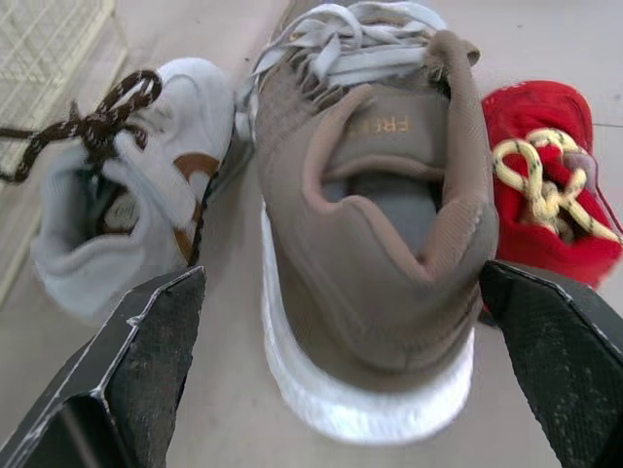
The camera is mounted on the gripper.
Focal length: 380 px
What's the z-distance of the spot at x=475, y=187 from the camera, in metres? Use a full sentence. The camera is separated from the spot at x=475, y=187 by 0.090 m.
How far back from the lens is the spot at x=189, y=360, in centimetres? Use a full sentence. From the viewpoint of this photo, the spot at x=189, y=360 is 8.7 cm away.
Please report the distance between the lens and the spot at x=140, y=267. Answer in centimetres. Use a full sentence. The spot at x=140, y=267 sits 15.8 cm from the camera.
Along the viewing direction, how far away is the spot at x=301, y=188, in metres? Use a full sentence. The distance between the lens and the spot at x=301, y=188 is 0.105 m.
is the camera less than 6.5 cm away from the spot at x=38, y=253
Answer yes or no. No
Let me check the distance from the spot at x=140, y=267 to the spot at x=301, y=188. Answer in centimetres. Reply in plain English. Straight-line distance, the spot at x=140, y=267 to the spot at x=301, y=188: 9.1 cm.
